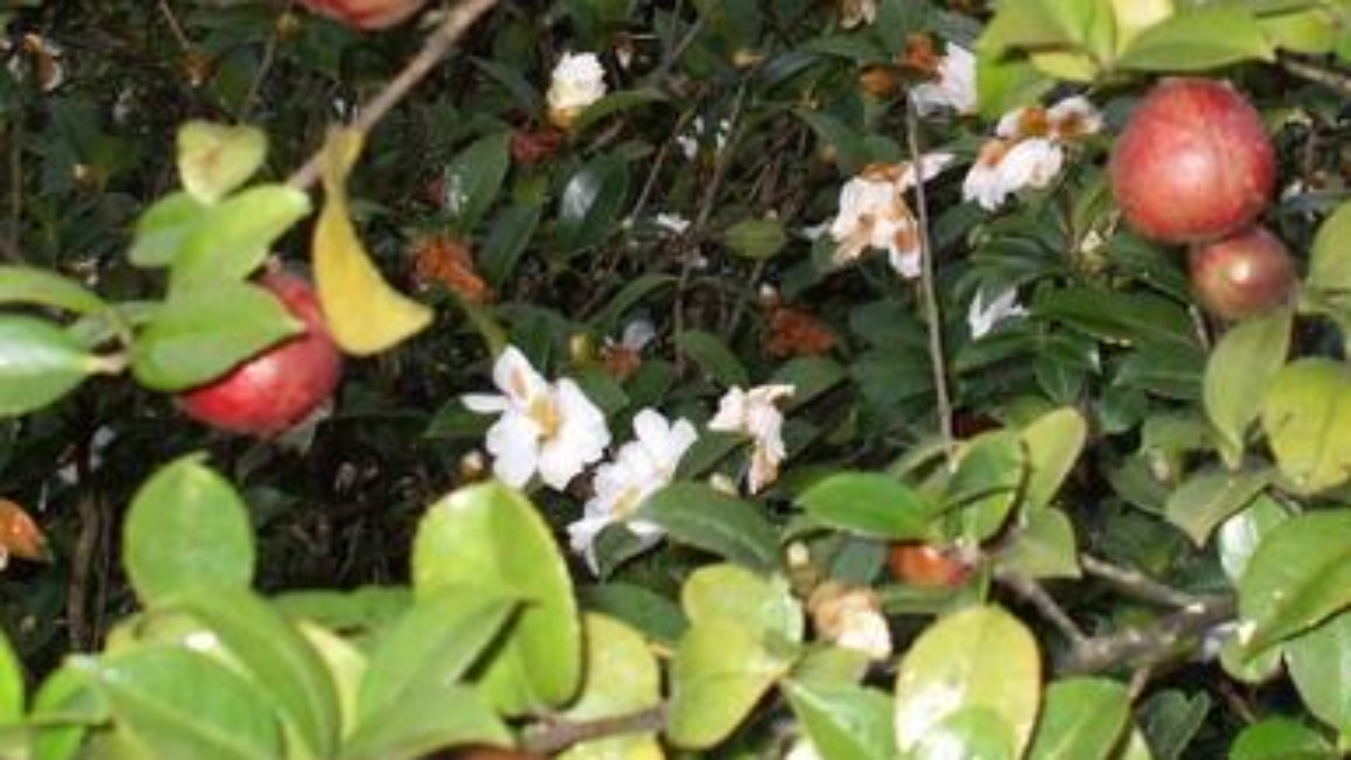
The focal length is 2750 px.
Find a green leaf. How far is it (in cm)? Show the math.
Position in the image: (516, 572)
Endpoints: (453, 492), (568, 702)
Size in pixels = √((568 - 453)² + (702 - 492)²) = 239 px
True size ≈ 4.7 cm
Depth = focal length · true size / size in pixels = 2750 · 4.7 / 239 = 54.1 cm
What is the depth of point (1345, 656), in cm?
65.2
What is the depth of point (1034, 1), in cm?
59.5
